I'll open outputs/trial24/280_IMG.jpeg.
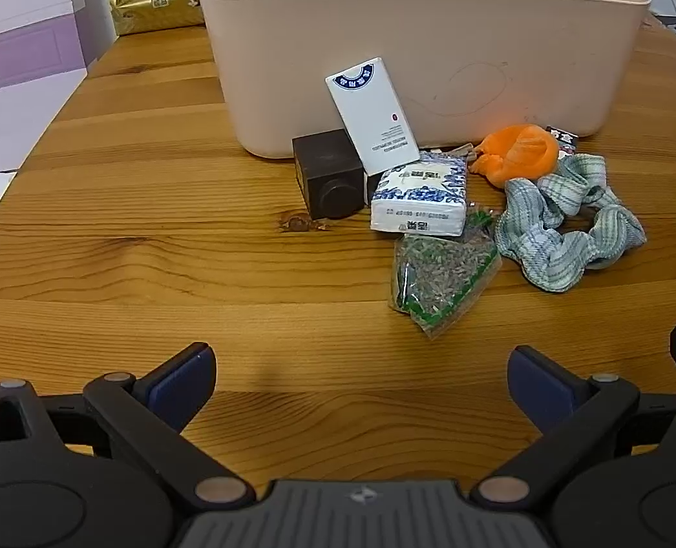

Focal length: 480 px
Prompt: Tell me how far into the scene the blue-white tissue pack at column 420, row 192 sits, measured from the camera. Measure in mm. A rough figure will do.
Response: about 232 mm

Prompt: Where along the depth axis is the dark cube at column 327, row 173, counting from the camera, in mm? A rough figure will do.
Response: about 253 mm

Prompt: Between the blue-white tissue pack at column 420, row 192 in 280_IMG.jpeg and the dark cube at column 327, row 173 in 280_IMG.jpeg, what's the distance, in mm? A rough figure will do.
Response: about 52 mm

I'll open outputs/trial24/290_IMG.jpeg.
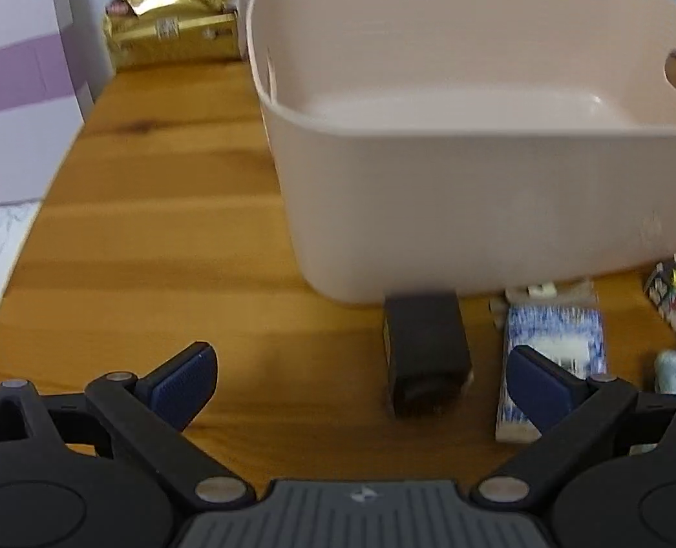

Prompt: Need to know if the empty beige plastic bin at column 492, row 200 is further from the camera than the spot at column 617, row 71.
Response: no

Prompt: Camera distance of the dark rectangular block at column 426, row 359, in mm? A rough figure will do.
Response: about 191 mm

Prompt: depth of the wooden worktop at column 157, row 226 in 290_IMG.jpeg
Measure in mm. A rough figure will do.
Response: about 281 mm

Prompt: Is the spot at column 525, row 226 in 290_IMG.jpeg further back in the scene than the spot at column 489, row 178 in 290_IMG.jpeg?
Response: yes

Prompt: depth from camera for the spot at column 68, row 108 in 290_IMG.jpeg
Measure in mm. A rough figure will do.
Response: about 546 mm

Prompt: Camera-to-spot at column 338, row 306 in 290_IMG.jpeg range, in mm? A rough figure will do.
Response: about 245 mm

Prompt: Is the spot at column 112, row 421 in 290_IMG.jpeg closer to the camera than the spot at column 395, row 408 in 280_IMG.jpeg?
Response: yes

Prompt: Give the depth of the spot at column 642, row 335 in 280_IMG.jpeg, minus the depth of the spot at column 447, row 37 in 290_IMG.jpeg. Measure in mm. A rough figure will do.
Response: -96 mm

